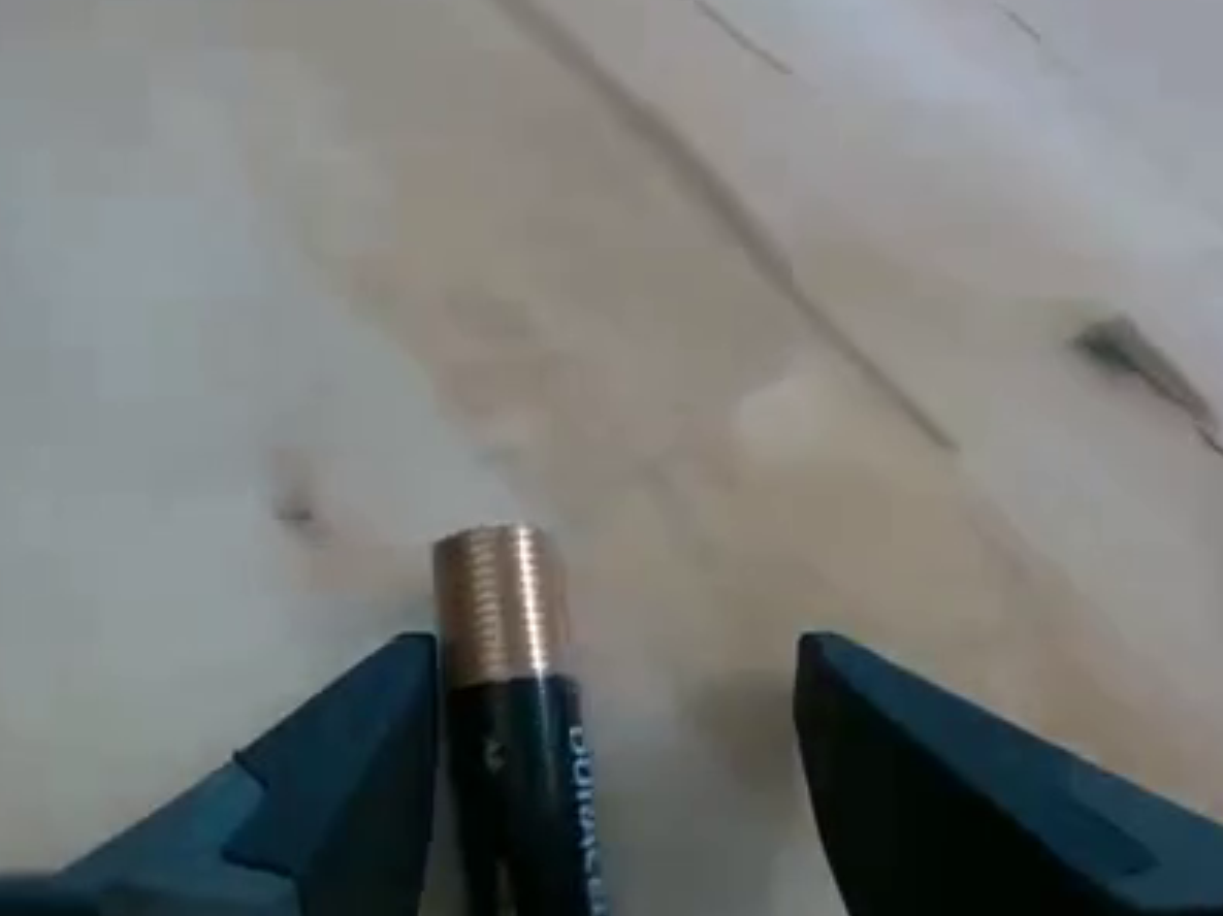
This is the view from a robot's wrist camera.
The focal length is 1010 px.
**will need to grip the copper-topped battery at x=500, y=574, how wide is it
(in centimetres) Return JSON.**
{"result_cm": 1.3}

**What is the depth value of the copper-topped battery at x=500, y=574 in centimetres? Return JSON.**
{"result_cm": 11.1}

